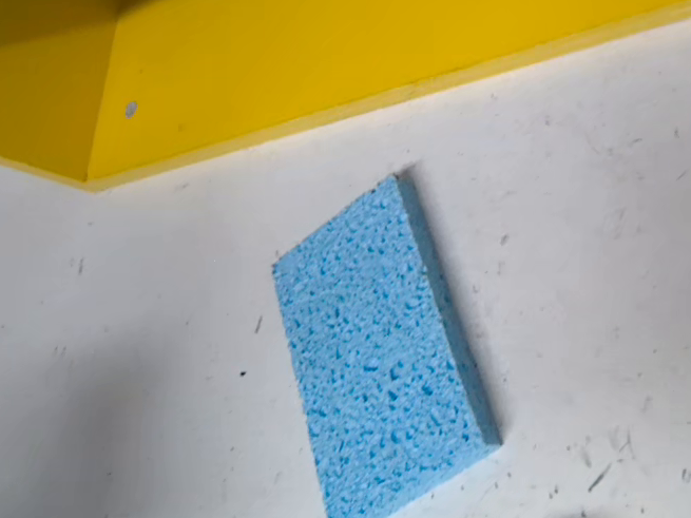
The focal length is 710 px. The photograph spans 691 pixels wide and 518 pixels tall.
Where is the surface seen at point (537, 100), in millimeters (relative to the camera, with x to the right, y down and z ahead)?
(79, -62, 290)

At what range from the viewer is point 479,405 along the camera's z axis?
268 millimetres

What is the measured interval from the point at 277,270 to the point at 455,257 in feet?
0.291

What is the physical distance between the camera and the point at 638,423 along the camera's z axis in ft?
0.761

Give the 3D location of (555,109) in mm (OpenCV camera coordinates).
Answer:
(85, -58, 283)

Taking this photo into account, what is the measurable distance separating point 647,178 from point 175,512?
26.5cm

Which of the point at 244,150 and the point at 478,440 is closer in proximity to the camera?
the point at 478,440

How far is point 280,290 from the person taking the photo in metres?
0.351

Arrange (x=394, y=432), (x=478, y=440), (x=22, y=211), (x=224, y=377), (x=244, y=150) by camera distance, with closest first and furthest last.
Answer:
(x=478, y=440), (x=394, y=432), (x=224, y=377), (x=244, y=150), (x=22, y=211)

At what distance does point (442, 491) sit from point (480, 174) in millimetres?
120

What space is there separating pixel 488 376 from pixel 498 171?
0.080m

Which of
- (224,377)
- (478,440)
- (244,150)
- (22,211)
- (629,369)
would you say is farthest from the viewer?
(22,211)

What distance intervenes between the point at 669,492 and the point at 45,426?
36.0 cm

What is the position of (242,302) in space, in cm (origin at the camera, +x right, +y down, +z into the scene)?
(-4.4, 1.9, 38.9)

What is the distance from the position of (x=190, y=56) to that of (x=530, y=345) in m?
0.274

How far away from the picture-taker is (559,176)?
0.275 metres

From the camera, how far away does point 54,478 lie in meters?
0.459

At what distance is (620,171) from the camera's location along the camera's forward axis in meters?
0.256

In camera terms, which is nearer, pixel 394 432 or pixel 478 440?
pixel 478 440

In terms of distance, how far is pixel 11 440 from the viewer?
49.6 centimetres

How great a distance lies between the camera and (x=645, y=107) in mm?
254

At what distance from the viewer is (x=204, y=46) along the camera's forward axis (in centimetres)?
44.5
